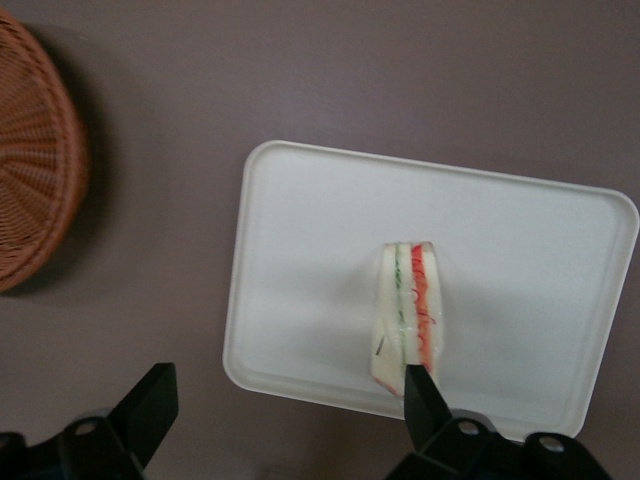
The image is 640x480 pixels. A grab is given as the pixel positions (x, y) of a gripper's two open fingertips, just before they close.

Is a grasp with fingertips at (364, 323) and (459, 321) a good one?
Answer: Yes

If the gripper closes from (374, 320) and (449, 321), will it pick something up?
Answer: Yes

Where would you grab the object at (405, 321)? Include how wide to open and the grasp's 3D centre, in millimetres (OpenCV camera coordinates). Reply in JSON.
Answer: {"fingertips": [[374, 318], [450, 328]], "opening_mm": 72, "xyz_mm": [85, 74, 366]}

